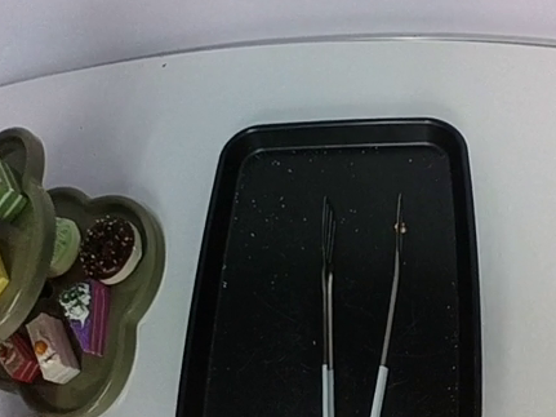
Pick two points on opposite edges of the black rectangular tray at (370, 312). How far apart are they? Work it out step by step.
Physical size ≈ 24.1 cm
Edge pixels: (190, 306), (479, 316)
Size in pixels = √((479 - 190)² + (316 - 306)²) = 289 px
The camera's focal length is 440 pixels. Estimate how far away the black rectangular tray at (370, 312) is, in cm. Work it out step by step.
Depth = focal length × physical size / size in pixels = 440 × 24.1 / 289 = 36.7 cm
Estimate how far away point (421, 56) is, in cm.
47.8
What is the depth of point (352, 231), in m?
0.400
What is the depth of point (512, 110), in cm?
42.6
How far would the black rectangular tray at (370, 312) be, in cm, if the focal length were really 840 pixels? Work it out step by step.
Depth = focal length × physical size / size in pixels = 840 × 24.1 / 289 = 70.0 cm
